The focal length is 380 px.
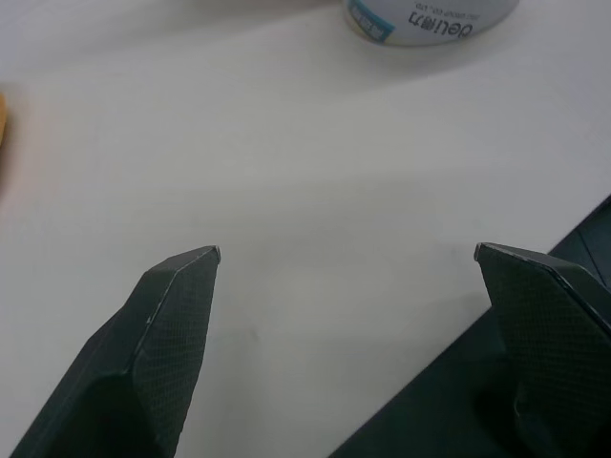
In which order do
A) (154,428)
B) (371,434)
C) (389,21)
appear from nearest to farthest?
(154,428), (371,434), (389,21)

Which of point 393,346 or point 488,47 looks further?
point 488,47

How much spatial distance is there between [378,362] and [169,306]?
0.07 meters

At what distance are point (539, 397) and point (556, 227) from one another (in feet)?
0.21

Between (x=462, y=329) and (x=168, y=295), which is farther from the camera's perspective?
(x=462, y=329)

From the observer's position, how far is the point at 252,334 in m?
0.11

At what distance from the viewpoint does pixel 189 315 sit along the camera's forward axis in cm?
7.8

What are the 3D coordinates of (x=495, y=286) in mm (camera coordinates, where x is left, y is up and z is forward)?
(-46, -14, 92)

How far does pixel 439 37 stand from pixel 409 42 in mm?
12

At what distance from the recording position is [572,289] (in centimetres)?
6.6

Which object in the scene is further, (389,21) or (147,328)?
(389,21)

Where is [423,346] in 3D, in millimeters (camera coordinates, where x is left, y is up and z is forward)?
(-34, -33, 108)

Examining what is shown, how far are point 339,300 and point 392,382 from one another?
0.03m

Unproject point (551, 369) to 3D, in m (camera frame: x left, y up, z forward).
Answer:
(-0.046, -0.026, 0.069)

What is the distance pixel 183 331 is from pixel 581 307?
7.1 cm

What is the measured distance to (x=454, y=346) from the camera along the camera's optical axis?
0.11 meters

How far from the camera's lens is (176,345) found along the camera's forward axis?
0.229 feet

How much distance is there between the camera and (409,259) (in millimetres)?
117

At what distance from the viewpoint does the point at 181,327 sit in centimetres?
7.3

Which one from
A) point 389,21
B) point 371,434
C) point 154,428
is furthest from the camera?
point 389,21

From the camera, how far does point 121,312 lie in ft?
0.21

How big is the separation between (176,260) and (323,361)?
0.05m

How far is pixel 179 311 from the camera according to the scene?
7.2 centimetres
